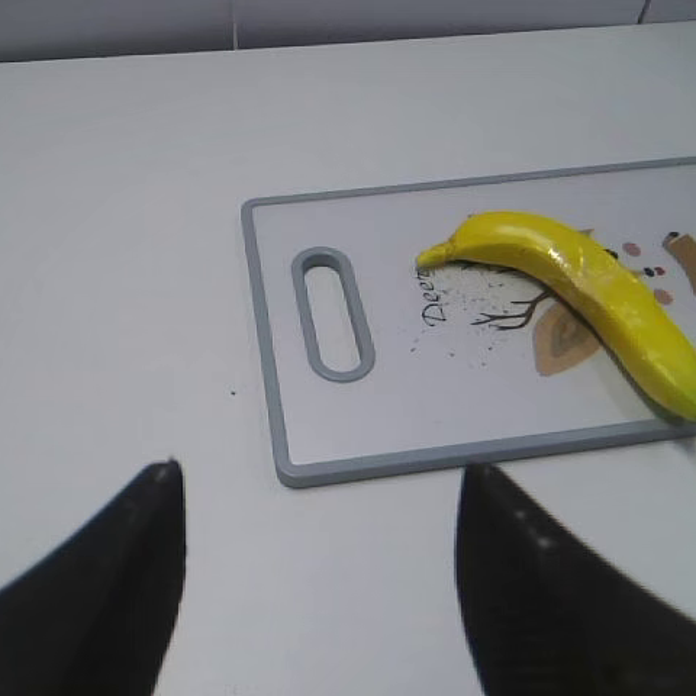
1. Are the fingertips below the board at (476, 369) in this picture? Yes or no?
Yes.
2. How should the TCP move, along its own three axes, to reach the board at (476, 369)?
Right 93 mm, down 94 mm, forward 276 mm.
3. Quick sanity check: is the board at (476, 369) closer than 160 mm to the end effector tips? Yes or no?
No.
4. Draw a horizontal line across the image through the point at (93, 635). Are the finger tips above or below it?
Above.
